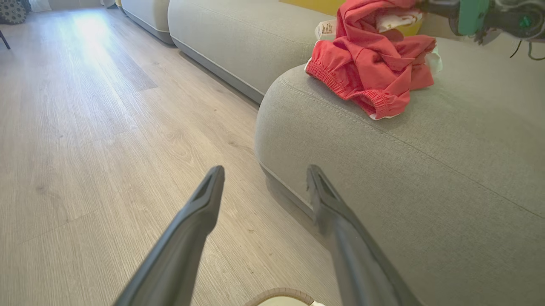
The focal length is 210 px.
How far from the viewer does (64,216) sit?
0.500 meters

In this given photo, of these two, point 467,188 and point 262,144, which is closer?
point 467,188

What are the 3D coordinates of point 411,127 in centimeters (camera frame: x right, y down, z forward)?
(20.9, -2.8, 30.4)

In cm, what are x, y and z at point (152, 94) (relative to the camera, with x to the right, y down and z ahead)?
(-56.3, -24.6, 98.0)

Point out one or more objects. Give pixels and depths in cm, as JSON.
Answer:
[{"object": "red clothing", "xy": [374, 63], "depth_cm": 31.2}]

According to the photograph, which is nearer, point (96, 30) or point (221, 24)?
point (221, 24)

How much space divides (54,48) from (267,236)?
1889 millimetres

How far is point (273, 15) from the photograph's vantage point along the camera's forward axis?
2.769ft

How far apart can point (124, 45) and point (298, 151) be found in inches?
66.66

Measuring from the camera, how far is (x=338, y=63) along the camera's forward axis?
0.330 metres

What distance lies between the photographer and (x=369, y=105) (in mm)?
328

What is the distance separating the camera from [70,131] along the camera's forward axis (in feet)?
2.411

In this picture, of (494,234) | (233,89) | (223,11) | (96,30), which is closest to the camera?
(494,234)

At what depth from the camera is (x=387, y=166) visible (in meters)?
0.303

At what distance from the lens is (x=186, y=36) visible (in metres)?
1.187

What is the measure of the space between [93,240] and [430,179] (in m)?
0.681

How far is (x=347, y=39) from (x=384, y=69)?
0.079 meters

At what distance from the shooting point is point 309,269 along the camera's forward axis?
47.0cm
